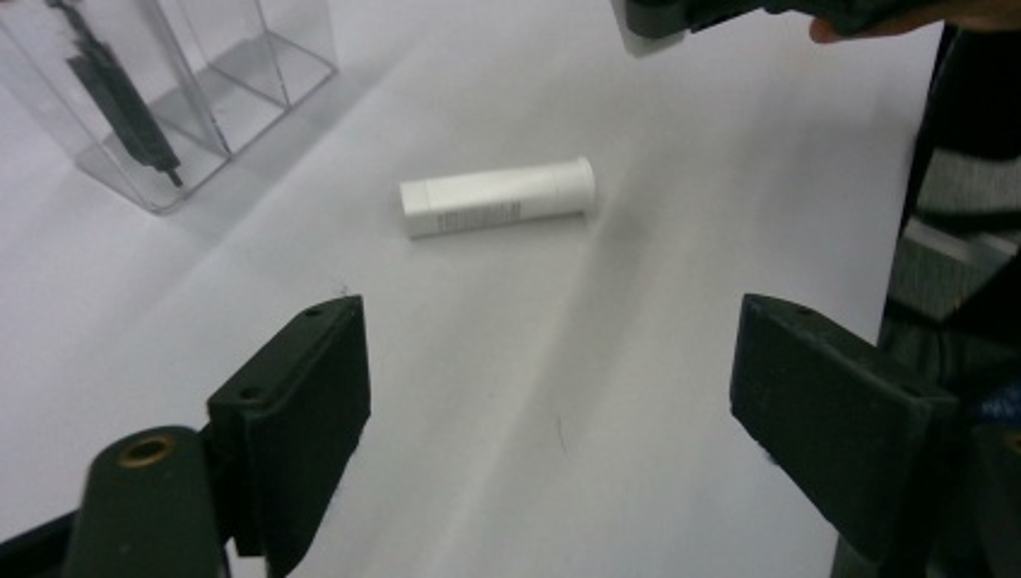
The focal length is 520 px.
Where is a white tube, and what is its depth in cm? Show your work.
Position in the image: (497, 196)
Edges: (404, 211), (592, 185)
Size in pixels = √((592 − 404)² + (211 − 185)²) = 190 px
Real size ≈ 8.7 cm
Depth = focal length × real size ÷ size in pixels = 520 × 8.7 ÷ 190 = 23.8 cm
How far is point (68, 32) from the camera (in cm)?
16.4
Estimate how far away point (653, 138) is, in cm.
29.7
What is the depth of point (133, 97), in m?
0.19
